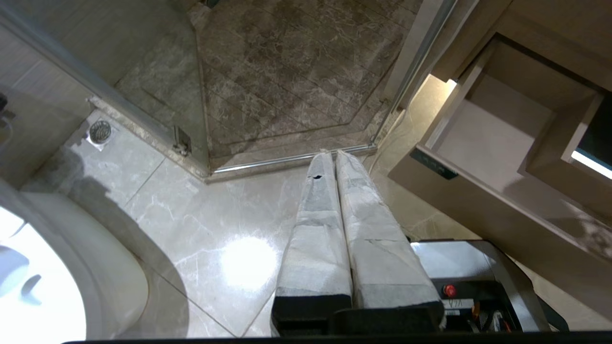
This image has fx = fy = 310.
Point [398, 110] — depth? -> 40.9 inches
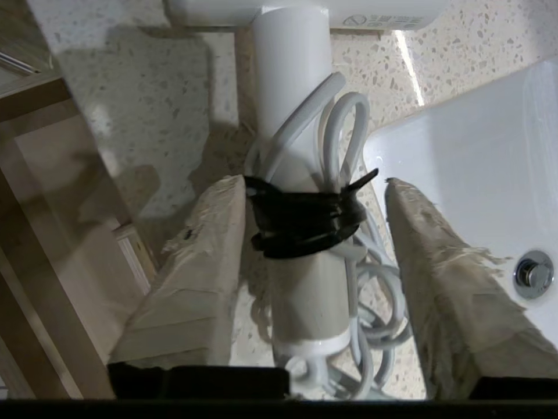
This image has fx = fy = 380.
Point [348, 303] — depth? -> 6.2 inches
